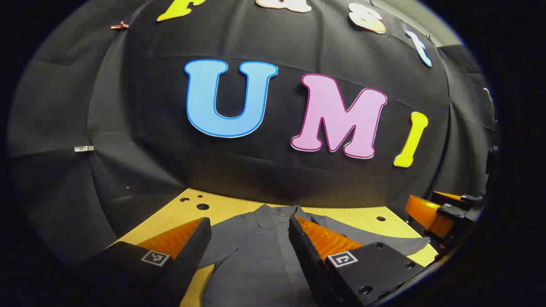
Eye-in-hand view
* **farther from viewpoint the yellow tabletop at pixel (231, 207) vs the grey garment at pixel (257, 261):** yellow tabletop
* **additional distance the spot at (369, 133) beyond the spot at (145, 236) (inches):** 8.8
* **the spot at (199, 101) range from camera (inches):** 20.8
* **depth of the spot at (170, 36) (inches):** 16.5
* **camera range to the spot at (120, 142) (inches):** 19.7
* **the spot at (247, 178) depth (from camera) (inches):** 25.9
